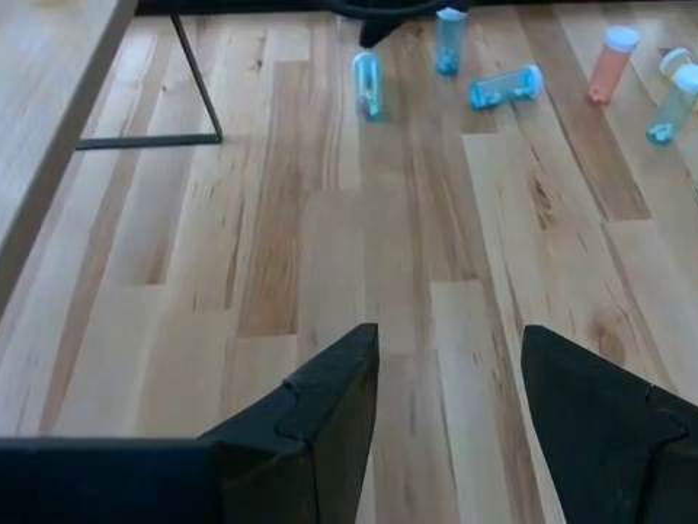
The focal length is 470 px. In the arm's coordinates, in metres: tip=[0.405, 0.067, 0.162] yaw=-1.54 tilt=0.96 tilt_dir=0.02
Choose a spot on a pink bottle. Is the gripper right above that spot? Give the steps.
Pink bottle: at (621, 41)
Going straight down, the gripper lands at: (435, 487)
Offset right in the image: about 0.157 m
Offset up in the image: about 0.315 m
Image right, in the arm's axes = (cos(yaw), sin(yaw)) = (cos(-1.54), sin(-1.54)) = (0.031, -1.000)
Image up, in the arm's axes = (-sin(yaw), cos(yaw)) = (1.000, 0.031)
Move = offset right * image right + offset up * image up = 0.157 * (0.031, -1.000) + 0.315 * (1.000, 0.031) = (0.320, -0.147) m
Target = tip + move = (0.405, 0.067) + (0.320, -0.147) = (0.725, -0.080) m
Distance to move = sqrt(0.320^2 + (-0.147)^2) = 0.352 m
Lined up (within 0.02 m)? 0.352 >= 0.02, so no
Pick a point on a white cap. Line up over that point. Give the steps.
White cap: at (692, 74)
Going straight down, the gripper lands at: (435, 487)
Offset right in the image: about 0.202 m
Offset up in the image: about 0.274 m
Image right, in the arm's axes = (cos(yaw), sin(yaw)) = (cos(-1.54), sin(-1.54)) = (0.031, -1.000)
Image up, in the arm's axes = (-sin(yaw), cos(yaw)) = (1.000, 0.031)
Move = offset right * image right + offset up * image up = 0.202 * (0.031, -1.000) + 0.274 * (1.000, 0.031) = (0.280, -0.194) m
Target = tip + move = (0.405, 0.067) + (0.280, -0.194) = (0.685, -0.127) m
Distance to move = sqrt(0.280^2 + (-0.194)^2) = 0.341 m
Lined up to begin with (within 0.02 m)? 0.341 >= 0.02, so no
